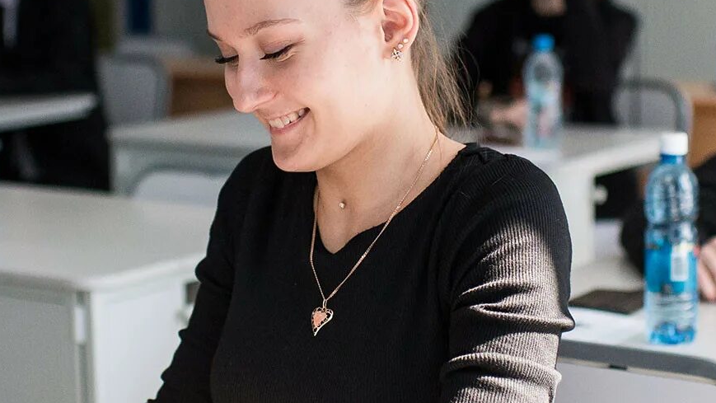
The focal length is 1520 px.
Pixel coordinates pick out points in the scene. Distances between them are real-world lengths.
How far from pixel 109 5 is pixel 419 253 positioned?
7.46 m

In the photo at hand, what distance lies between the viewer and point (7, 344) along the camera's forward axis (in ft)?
7.92

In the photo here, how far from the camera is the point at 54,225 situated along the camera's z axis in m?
2.77

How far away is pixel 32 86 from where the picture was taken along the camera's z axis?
4911 millimetres

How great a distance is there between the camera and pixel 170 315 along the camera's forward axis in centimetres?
246

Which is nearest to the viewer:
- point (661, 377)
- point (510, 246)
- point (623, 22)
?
point (510, 246)

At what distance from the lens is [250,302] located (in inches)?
60.4

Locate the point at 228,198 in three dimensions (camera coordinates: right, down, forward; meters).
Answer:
(-0.14, 0.00, 1.64)

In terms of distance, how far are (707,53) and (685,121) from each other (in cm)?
204

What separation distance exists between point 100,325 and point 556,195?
3.58ft

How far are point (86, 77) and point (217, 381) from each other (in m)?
3.61

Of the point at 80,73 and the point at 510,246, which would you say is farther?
the point at 80,73

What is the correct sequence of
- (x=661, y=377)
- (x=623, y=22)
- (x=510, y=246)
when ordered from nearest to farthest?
(x=510, y=246) → (x=661, y=377) → (x=623, y=22)

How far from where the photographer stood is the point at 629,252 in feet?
8.10

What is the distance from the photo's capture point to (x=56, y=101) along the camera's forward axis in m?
4.83

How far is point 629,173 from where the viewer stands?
4.26 metres

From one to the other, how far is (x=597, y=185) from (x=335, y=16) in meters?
2.82

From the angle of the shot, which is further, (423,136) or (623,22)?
(623,22)

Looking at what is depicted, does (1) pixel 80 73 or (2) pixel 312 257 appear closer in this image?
(2) pixel 312 257

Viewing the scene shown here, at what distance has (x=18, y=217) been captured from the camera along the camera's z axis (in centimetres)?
287

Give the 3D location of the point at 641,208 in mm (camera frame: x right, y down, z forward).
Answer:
(467, 11, 2504)

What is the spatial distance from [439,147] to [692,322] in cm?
75

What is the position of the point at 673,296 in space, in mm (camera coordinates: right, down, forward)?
(440, 132, 2114)
